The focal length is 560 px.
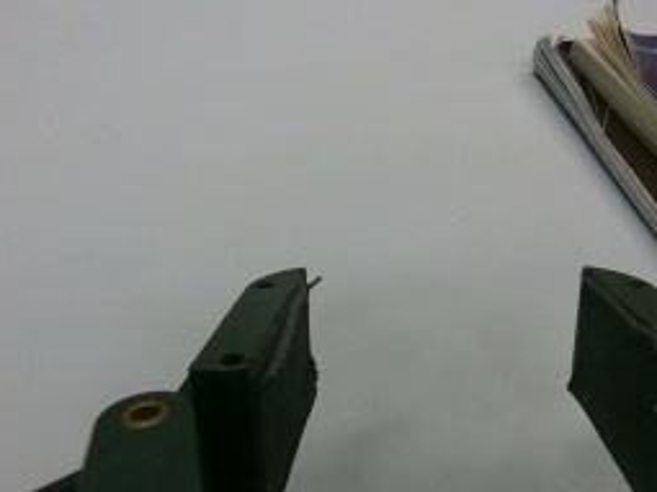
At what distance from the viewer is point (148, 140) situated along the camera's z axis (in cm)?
20.5

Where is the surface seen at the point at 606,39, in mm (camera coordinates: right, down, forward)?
(100, -74, 192)

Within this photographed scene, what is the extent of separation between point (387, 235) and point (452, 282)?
0.025m

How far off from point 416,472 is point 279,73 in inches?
6.76

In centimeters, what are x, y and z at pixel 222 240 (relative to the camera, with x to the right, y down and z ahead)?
(-3.0, -0.1, 16.8)

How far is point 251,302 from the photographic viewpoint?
0.089 m

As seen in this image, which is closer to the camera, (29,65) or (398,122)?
(398,122)

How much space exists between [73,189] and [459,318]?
0.418ft

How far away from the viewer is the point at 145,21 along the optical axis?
271 millimetres

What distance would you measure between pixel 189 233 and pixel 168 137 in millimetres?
51

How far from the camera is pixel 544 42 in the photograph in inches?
8.35

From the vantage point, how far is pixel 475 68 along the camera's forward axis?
23.2 cm

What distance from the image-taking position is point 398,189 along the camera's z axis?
0.180m

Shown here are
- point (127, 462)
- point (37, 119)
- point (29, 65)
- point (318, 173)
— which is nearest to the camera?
point (127, 462)

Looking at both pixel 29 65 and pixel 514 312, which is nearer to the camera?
pixel 514 312

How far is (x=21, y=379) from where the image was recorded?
138mm

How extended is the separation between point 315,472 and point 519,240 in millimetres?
89

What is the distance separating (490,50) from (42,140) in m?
0.180

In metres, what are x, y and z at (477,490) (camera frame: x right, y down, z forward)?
(0.031, 0.051, 0.111)

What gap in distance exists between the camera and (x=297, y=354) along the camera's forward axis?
0.089 metres

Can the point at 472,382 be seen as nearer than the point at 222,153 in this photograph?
Yes

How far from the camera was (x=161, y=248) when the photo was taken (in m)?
0.167

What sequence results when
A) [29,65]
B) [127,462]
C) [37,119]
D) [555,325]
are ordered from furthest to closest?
[29,65]
[37,119]
[555,325]
[127,462]
